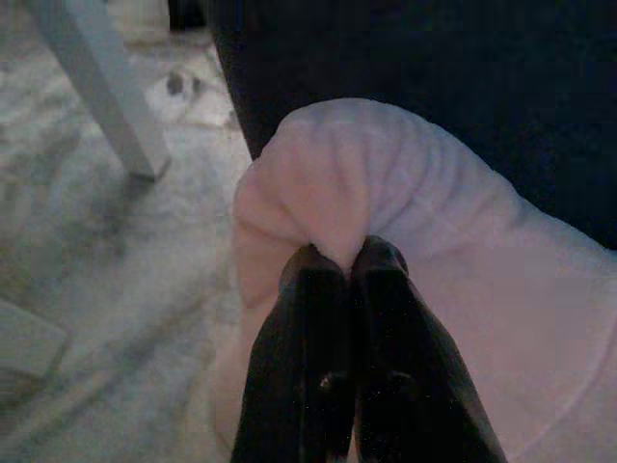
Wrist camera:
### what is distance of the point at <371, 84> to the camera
The estimated depth of the point at <371, 84> from the camera is 13.9 centimeters.

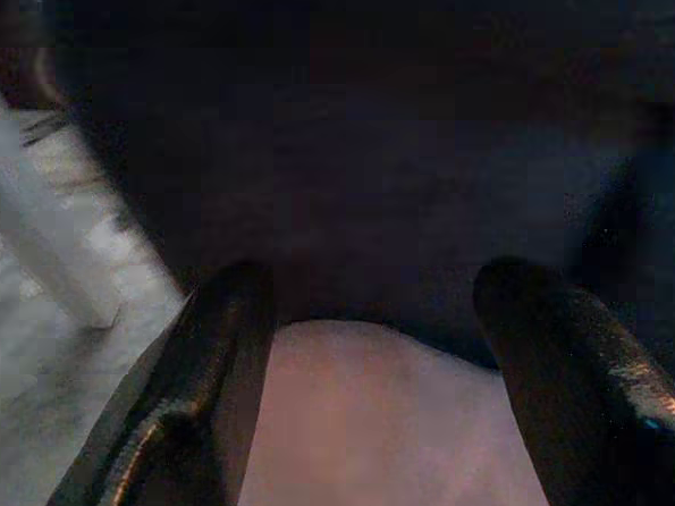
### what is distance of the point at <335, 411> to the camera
The estimated depth of the point at <335, 411> from the camera is 20.9 centimeters.

